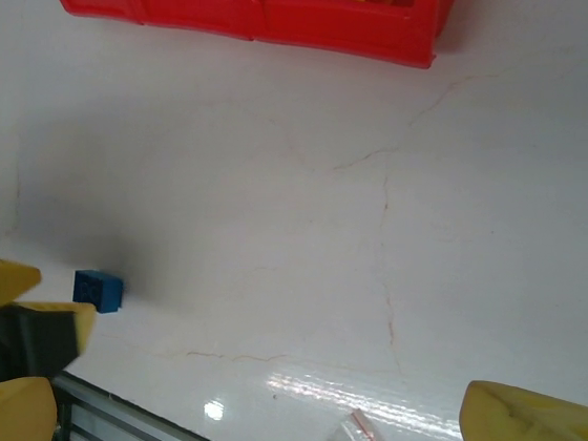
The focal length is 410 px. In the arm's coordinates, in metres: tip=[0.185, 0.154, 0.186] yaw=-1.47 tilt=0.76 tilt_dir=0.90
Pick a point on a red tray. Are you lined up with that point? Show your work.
Red tray: at (395, 30)
Spot straight below the gripper: (426, 319)
Error right in the picture ≈ -0.006 m
Error up in the picture ≈ 0.152 m
Picture right, in the arm's axes = (cos(yaw), sin(yaw)) = (cos(-1.47), sin(-1.47)) = (0.101, -0.995)
Picture up, in the arm's axes = (-sin(yaw), cos(yaw)) = (0.995, 0.101)
Move = error right × picture right + error up × picture up = -0.006 × (0.101, -0.995) + 0.152 × (0.995, 0.101) = (0.151, 0.021) m
Target = tip + move = (0.185, 0.154) + (0.151, 0.021) = (0.336, 0.175) m
Length of the move = √(0.151² + 0.021²) = 0.152 m
Lined up (within 0.02 m)? 0.152 ≥ 0.02, so no
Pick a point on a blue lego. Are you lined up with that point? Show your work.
Blue lego: at (97, 288)
Spot straight below the gripper: (426, 319)
Error right in the picture ≈ -0.284 m
Error up in the picture ≈ 0.009 m
Picture right, in the arm's axes = (cos(yaw), sin(yaw)) = (cos(-1.47), sin(-1.47)) = (0.101, -0.995)
Picture up, in the arm's axes = (-sin(yaw), cos(yaw)) = (0.995, 0.101)
Move = error right × picture right + error up × picture up = -0.284 × (0.101, -0.995) + 0.009 × (0.995, 0.101) = (-0.020, 0.283) m
Target = tip + move = (0.185, 0.154) + (-0.020, 0.283) = (0.165, 0.437) m
Length of the move = √((-0.020)² + 0.283²) = 0.284 m
Lined up (within 0.02 m)? 0.284 ≥ 0.02, so no
